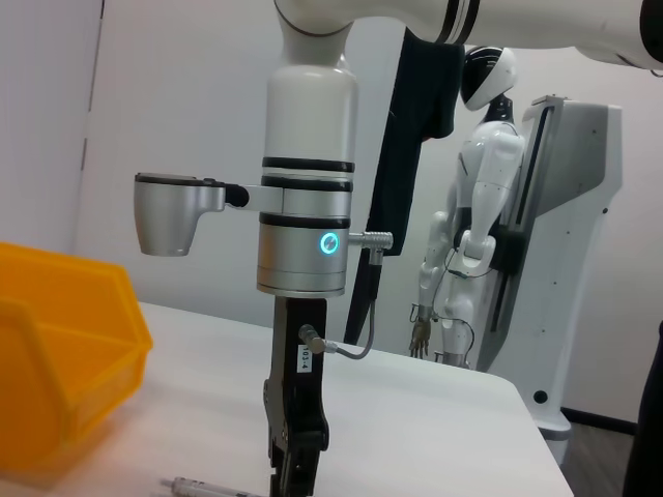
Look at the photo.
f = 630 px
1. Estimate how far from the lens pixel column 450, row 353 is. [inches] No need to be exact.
74
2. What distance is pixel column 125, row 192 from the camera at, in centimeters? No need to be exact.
88
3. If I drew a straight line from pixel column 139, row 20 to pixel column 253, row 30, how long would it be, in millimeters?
151
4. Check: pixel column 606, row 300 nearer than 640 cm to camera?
Yes.
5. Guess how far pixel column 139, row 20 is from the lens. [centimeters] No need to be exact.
84
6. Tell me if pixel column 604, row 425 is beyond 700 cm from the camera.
No.
